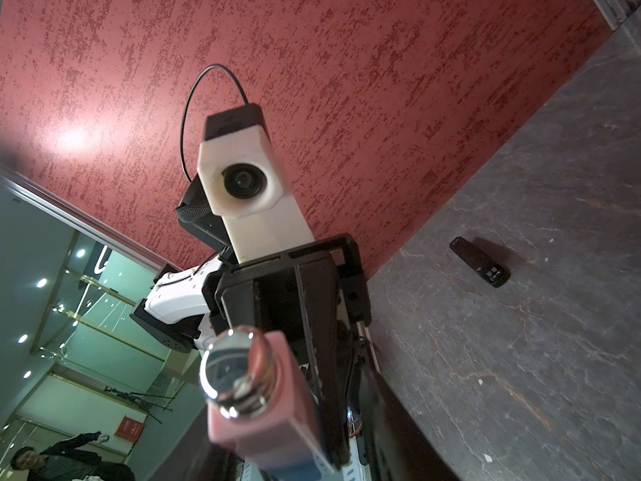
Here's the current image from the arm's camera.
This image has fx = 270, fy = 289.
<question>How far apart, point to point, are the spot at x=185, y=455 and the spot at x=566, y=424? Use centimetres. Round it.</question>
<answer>40 cm</answer>
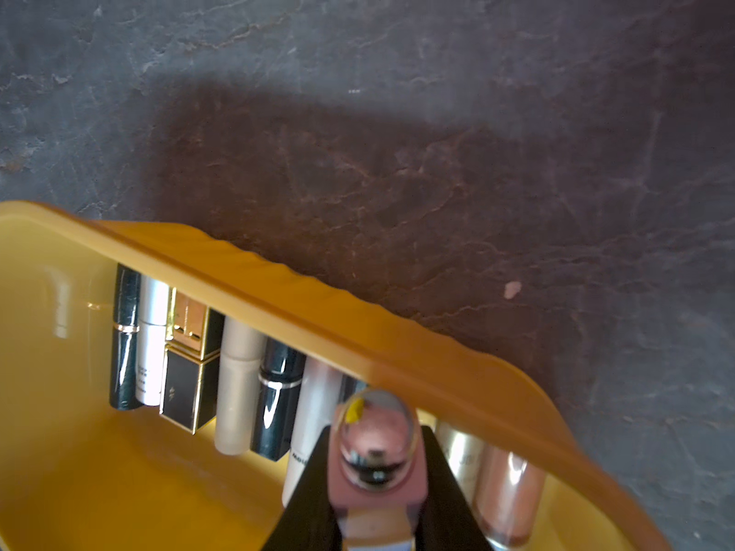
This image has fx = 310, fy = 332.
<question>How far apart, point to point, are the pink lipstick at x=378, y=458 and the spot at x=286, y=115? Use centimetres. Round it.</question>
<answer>13 cm</answer>
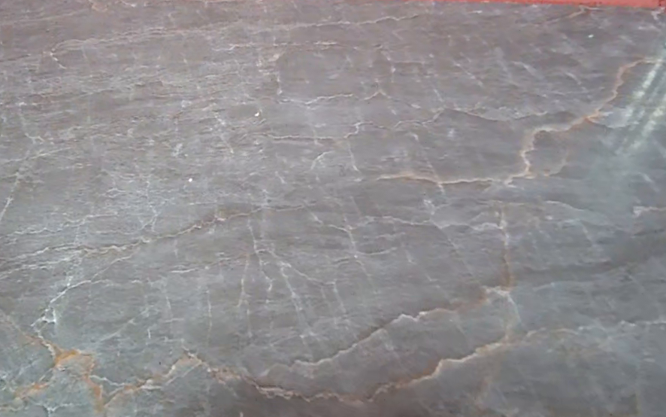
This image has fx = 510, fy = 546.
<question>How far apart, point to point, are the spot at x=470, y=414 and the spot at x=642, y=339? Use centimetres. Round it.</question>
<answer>8 cm</answer>
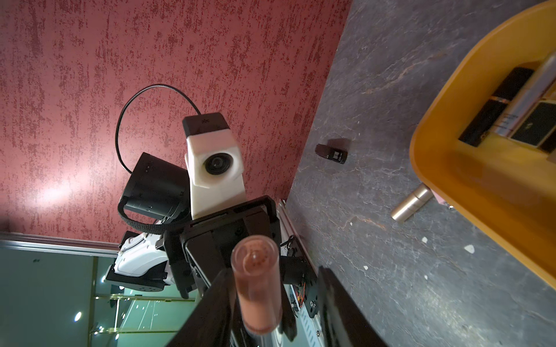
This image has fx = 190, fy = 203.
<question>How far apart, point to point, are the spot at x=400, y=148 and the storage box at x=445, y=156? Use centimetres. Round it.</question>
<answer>9 cm</answer>
